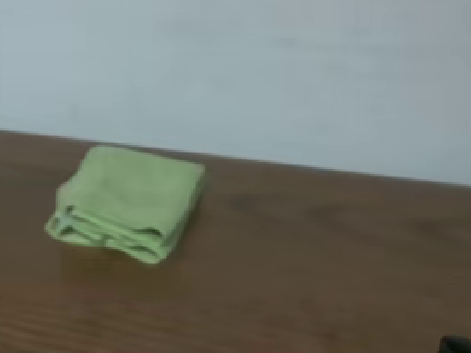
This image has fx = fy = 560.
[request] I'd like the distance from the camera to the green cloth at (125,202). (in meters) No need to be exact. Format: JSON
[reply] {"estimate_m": 0.54}
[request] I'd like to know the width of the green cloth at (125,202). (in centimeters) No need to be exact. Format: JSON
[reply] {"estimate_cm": 13}
